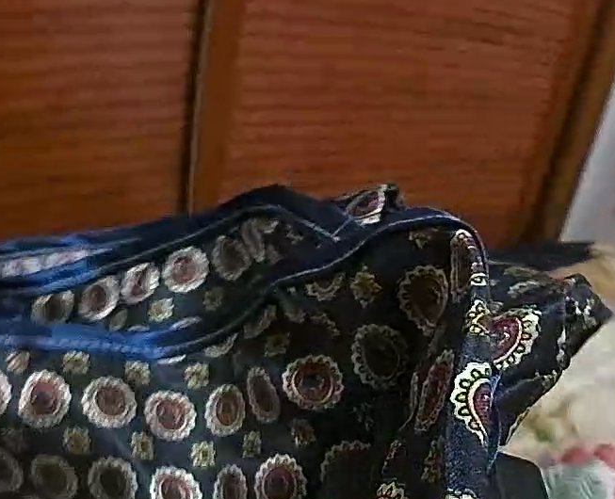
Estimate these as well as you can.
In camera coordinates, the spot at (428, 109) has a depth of 897 millimeters.
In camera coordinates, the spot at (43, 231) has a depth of 757 millimeters.
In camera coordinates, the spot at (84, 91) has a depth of 687 millimeters.
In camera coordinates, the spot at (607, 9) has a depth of 930 millimeters.
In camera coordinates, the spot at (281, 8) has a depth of 706 millimeters.
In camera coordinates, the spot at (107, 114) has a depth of 719 millimeters.
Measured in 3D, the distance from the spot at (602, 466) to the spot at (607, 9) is 828 millimeters.
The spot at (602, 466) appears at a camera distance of 631 millimeters.
